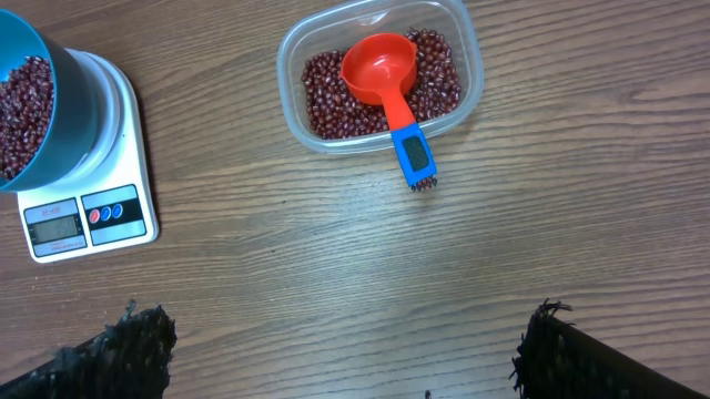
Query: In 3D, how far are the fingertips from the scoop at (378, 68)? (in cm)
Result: 28.4cm
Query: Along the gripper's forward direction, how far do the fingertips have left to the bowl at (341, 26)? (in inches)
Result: 10.3in
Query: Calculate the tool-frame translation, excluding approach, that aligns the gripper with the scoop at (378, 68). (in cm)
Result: 2.3cm right and 4.2cm up
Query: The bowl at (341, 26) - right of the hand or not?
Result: no
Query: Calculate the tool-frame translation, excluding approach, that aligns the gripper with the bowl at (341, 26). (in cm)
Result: 1.1cm left and 7.8cm up
